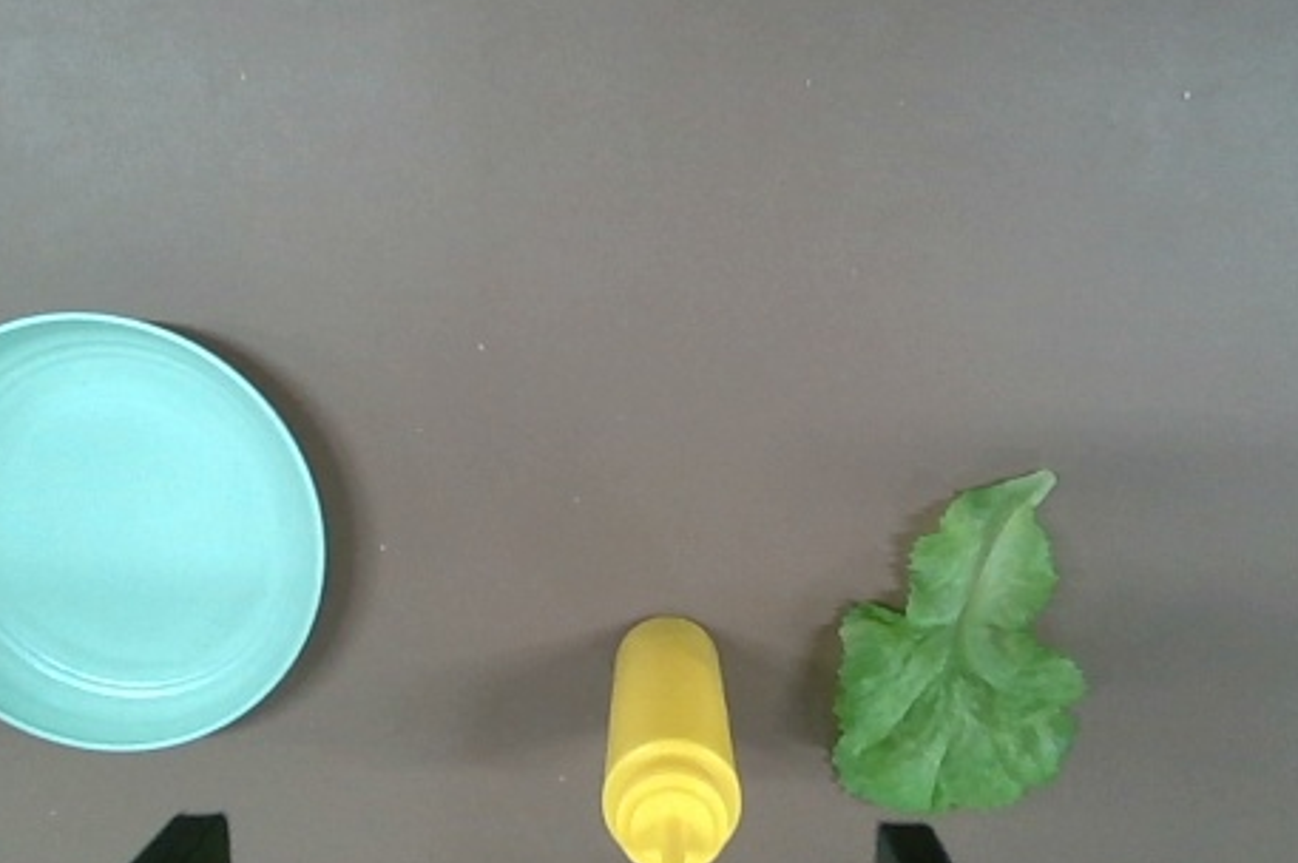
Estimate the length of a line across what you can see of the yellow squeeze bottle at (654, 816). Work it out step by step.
Physical span ≈ 4.6 cm
Opposite edges: (607, 825), (741, 801)
Apparent span = √((741 - 607)² + (825 - 801)²) = 136 px
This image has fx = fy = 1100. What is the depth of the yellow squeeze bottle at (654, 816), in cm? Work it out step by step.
Distance = focal length × physical span / apparent span = 1100 × 4.6 / 136 = 37.2 cm
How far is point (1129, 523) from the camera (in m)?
0.492
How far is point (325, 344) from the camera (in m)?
0.483
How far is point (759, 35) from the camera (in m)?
0.454
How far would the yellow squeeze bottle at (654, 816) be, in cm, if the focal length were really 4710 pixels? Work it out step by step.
Distance = focal length × physical span / apparent span = 4710 × 4.6 / 136 = 159.3 cm
